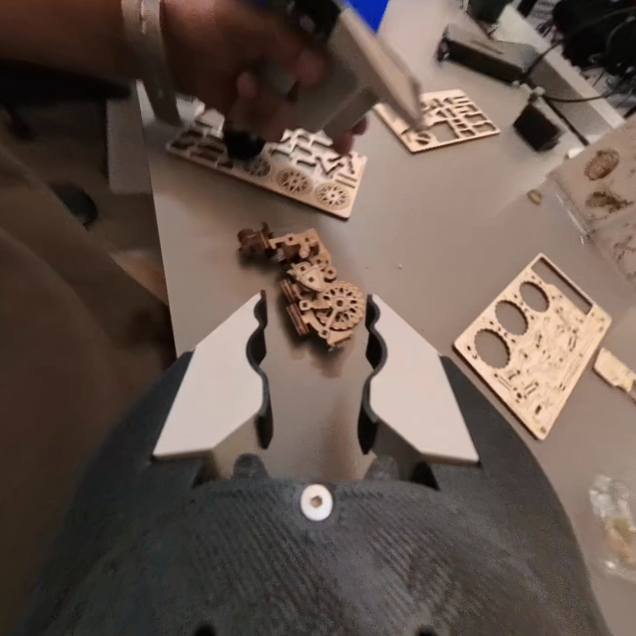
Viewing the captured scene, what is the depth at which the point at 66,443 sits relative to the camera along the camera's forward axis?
0.371 ft

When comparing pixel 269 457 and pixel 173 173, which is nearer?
pixel 269 457

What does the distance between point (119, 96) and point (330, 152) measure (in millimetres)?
185

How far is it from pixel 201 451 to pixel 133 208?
4.051 ft

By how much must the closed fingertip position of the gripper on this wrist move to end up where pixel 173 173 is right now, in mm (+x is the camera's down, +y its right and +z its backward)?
(-104, -118, -66)

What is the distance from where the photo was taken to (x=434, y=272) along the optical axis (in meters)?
0.24

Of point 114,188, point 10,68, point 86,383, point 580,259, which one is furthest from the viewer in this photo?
point 114,188

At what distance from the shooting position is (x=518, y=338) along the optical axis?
0.23 m

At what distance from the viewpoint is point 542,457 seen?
0.19 metres

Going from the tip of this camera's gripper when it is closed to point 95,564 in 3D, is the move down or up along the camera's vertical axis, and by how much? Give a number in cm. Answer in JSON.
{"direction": "down", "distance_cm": 5.6}

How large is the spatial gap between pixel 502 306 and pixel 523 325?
2.3 cm

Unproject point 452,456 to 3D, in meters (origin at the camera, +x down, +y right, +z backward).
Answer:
(0.032, 0.031, -0.061)

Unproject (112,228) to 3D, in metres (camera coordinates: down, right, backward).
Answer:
(-0.319, -0.736, -0.954)

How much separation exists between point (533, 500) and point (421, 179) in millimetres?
303

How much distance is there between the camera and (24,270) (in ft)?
0.41

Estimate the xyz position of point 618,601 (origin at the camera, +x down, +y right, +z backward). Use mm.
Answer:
(174, 184, -164)

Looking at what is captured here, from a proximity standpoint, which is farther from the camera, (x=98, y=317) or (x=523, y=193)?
(x=523, y=193)

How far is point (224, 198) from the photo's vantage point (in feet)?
0.72

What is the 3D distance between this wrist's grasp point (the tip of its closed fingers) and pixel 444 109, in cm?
36.2

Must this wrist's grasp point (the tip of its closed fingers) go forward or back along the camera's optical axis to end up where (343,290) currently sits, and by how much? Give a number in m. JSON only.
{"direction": "forward", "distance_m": 0.030}

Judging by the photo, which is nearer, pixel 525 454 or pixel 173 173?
pixel 525 454

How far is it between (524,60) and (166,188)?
0.67 metres

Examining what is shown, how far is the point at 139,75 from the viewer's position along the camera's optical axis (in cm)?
19.0

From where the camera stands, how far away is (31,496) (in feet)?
0.33

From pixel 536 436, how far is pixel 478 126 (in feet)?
1.24

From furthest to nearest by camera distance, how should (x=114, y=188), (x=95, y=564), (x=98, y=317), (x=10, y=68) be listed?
(x=114, y=188) → (x=10, y=68) → (x=98, y=317) → (x=95, y=564)

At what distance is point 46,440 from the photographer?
10.9 cm
